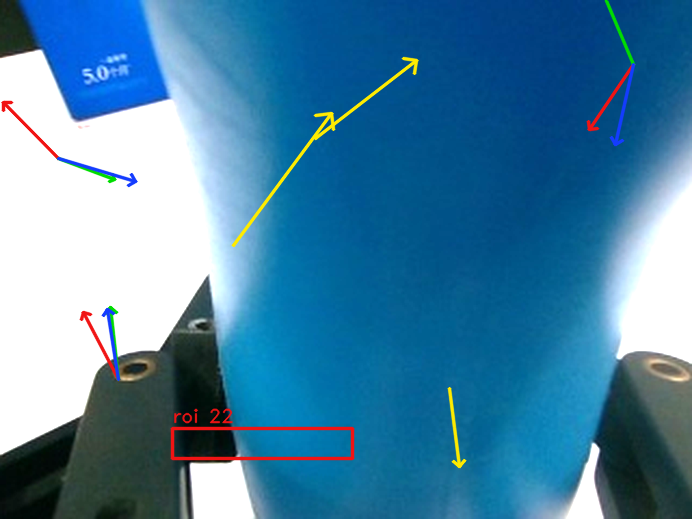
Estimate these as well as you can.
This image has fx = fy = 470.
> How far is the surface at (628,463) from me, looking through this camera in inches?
2.7 inches
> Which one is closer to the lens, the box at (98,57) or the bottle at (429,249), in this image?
the bottle
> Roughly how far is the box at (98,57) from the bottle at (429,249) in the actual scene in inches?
14.4 inches
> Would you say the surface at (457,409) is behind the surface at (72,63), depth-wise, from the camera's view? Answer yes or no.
no
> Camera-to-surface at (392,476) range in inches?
2.4 inches
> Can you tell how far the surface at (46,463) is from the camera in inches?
2.6 inches
